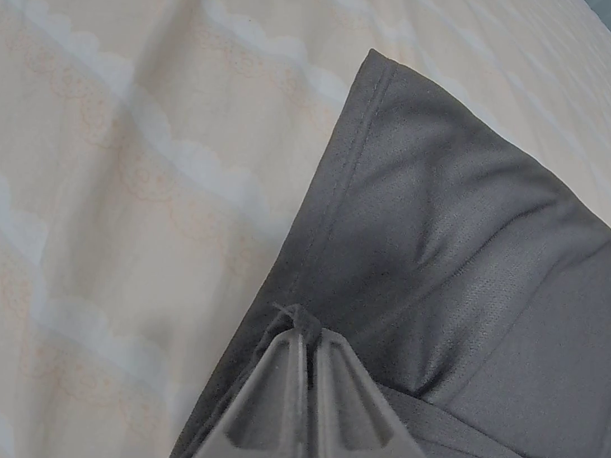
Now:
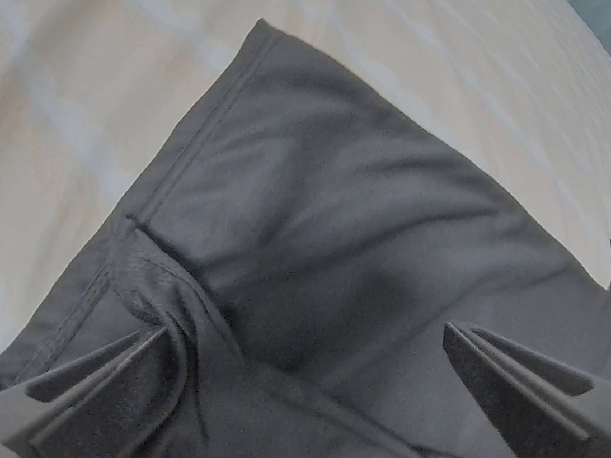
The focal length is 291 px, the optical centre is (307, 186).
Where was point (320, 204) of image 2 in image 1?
[447, 219]
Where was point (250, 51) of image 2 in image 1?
[370, 83]
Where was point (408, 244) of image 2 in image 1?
[506, 241]
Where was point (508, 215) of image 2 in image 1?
[565, 202]
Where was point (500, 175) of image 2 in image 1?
[552, 168]
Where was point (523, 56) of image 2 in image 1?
[547, 48]
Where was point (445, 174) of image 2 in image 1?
[521, 176]
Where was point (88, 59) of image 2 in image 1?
[199, 96]
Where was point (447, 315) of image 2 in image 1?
[536, 295]
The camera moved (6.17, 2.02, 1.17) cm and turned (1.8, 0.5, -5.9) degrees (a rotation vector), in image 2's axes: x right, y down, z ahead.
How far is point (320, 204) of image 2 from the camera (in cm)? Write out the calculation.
Match in image 1: (447, 219)
Lens distortion: too large to triangulate
Depth ≈ 12.7 cm
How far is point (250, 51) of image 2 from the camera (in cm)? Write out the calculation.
Match in image 1: (370, 83)
Lens distortion: too large to triangulate
Depth ≈ 13.5 cm
